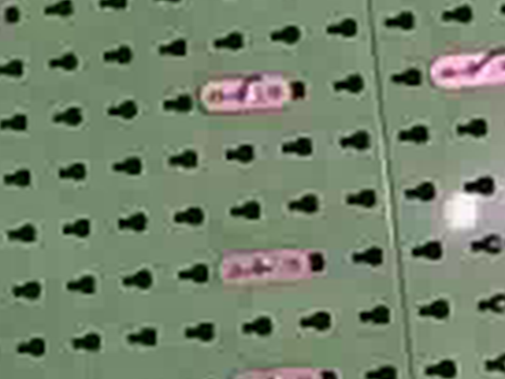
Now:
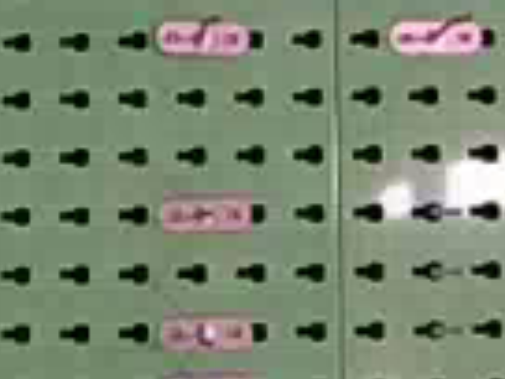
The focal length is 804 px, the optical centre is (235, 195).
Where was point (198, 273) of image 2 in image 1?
[263, 325]
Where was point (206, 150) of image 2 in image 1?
[259, 204]
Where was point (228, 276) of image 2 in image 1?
[292, 327]
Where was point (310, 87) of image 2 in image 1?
[356, 131]
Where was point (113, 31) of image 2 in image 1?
[158, 96]
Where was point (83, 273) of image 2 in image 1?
[150, 335]
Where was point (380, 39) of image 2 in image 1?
[422, 76]
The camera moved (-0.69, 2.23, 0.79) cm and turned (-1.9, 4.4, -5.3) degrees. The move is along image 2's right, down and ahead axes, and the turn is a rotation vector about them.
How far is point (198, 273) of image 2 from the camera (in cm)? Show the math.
In image 1: (263, 325)
Lens distortion: small
Corrected for the turn = (263, 325) rotated by (1.9, -4.4, 5.3) degrees = (190, 297)
Disparity in y = 297 - 273 = 24 px
Pixels from centre = 297 - 195 = 102 px
Depth = (focal length · move down - pixels from centre · move ahead) / disparity = (804 · 2.23 - 102 · 0.79) / 24 = (1792.92 - 80.58) / 24 = 1712.34 / 24 = 71.3 cm
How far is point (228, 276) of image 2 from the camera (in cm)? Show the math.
In image 1: (292, 327)
Lens distortion: small
Corrected for the turn = (292, 327) rotated by (1.9, -4.4, 5.3) degrees = (219, 301)
Disparity in y = 301 - 276 = 25 px
Pixels from centre = 301 - 195 = 106 px
Depth = (focal length · move down - pixels from centre · move ahead) / disparity = (804 · 2.23 - 106 · 0.79) / 25 = (1792.92 - 83.74) / 25 = 1709.18 / 25 = 68.4 cm
